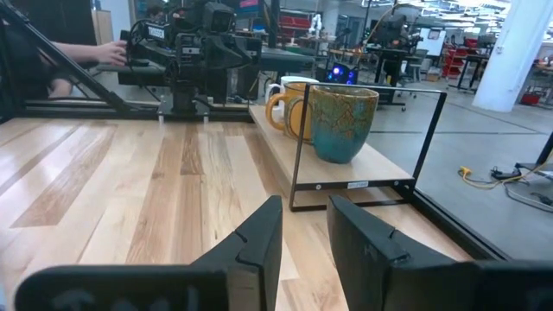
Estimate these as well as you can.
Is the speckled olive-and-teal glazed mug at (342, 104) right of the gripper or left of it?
It's right for the speckled olive-and-teal glazed mug at (342, 104).

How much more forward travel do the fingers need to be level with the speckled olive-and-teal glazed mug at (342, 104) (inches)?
It's 12.2 inches.

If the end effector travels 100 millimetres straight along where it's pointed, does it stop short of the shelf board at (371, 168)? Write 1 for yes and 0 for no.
1

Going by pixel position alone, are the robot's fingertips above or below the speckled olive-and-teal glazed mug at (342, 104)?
The robot's fingertips appear below the speckled olive-and-teal glazed mug at (342, 104) in the picture.

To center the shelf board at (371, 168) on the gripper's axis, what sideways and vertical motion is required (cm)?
The sideways and vertical offset from the gripper's axis to the shelf board at (371, 168) is 14.4 centimetres right and 12.3 centimetres down.

